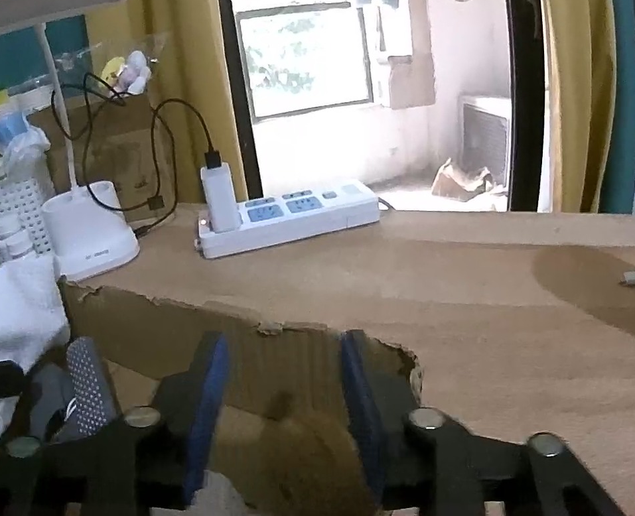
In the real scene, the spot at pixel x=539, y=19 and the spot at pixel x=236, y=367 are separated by 1145mm, point to point.
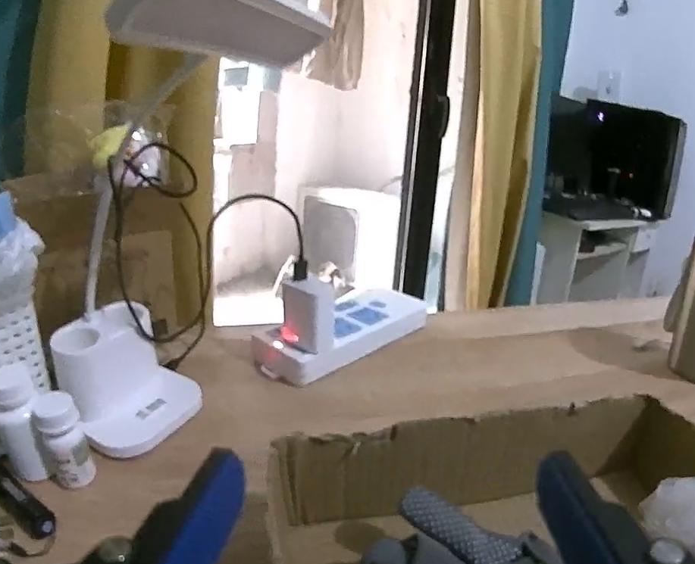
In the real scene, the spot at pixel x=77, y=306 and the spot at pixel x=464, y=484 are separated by 344mm, point to point.
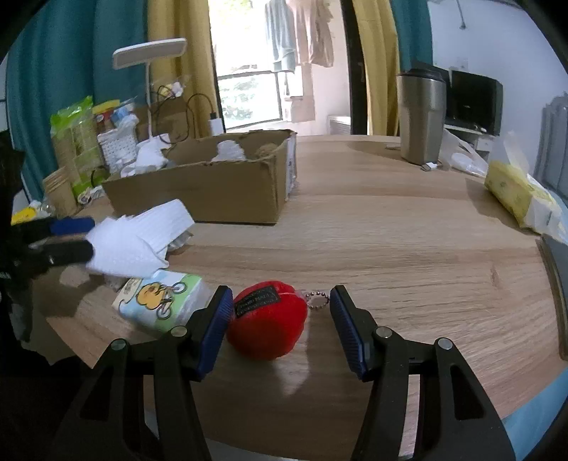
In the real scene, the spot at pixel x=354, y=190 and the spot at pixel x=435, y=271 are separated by 143mm, point to point.
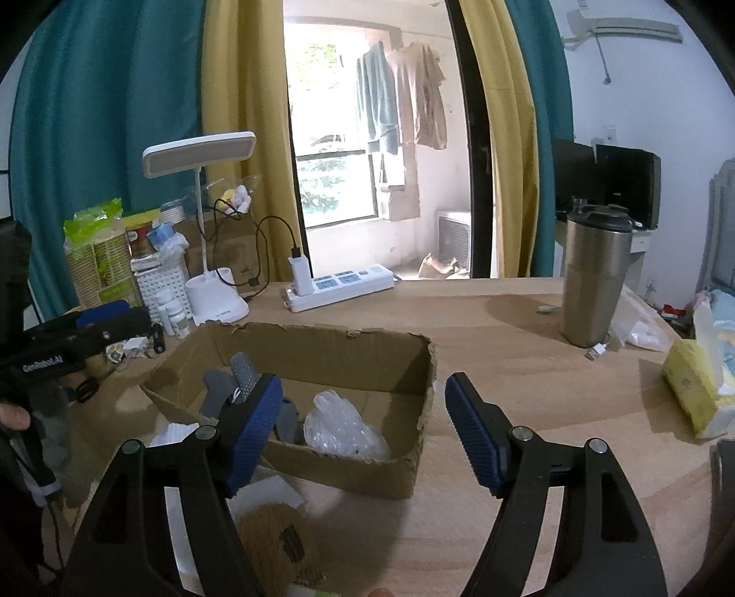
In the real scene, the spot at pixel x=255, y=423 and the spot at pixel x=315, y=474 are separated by 118mm, point to point.
